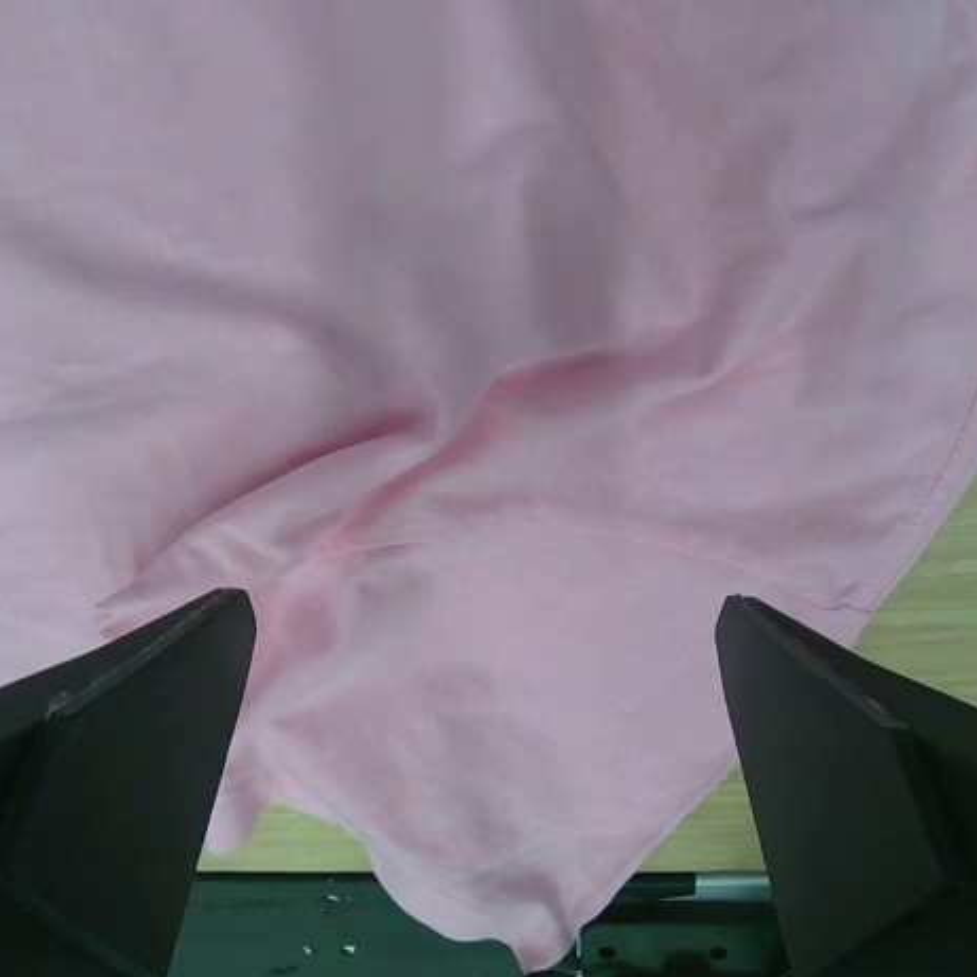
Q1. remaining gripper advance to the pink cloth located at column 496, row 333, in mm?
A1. 99 mm

